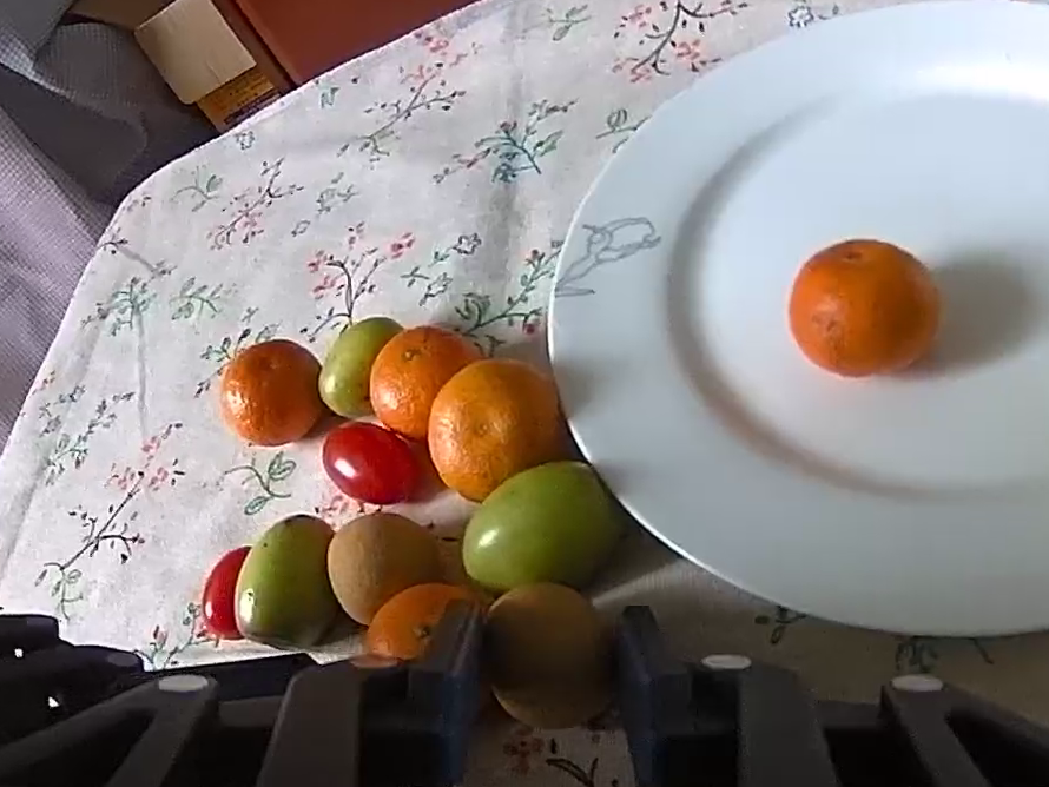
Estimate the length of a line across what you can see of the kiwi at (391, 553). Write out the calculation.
Physical size ≈ 2.6 cm
Edge pixels: (333, 588), (428, 531)
Size in the image = √((428 - 333)² + (588 - 531)²) = 111 px
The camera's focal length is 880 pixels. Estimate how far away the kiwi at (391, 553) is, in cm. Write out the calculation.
Depth = focal length · physical size / size in the image = 880 · 2.6 / 111 = 20.6 cm
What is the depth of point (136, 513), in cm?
28.1
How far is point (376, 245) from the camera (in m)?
0.308
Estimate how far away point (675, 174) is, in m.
0.243
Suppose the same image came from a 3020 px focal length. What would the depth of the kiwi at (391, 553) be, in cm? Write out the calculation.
Depth = focal length · physical size / size in the image = 3020 · 2.6 / 111 = 70.7 cm
